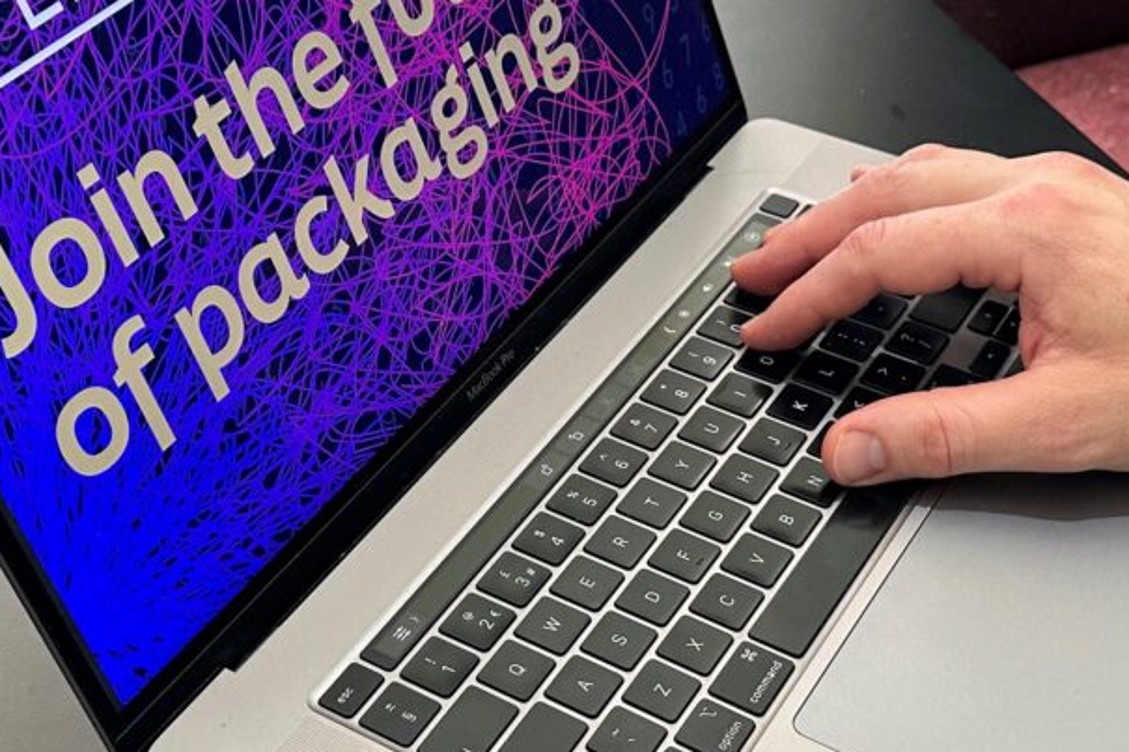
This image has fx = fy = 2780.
[INFO] the laptop keyboard z-depth: 82.3 cm
